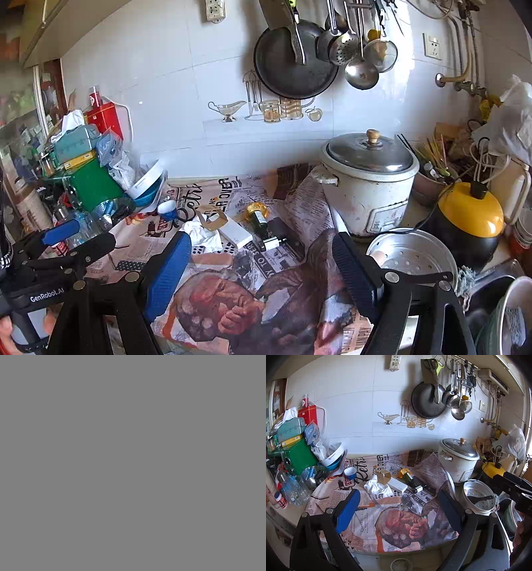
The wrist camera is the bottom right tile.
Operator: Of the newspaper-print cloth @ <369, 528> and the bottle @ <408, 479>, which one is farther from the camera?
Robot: Measured from the camera, the farther of the bottle @ <408, 479> and the newspaper-print cloth @ <369, 528> is the bottle.
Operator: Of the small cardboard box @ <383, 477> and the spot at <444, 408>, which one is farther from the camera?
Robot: Measured from the camera, the farther of the spot at <444, 408> and the small cardboard box @ <383, 477> is the spot at <444, 408>.
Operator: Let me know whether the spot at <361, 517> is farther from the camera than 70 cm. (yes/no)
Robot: No
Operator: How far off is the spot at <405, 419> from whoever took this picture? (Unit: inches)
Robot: From the viewpoint of this photo, the spot at <405, 419> is 23.1 in away.
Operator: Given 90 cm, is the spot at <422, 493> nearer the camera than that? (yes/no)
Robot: Yes
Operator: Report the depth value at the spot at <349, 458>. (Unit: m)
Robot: The range from the camera to the spot at <349, 458> is 0.666 m.
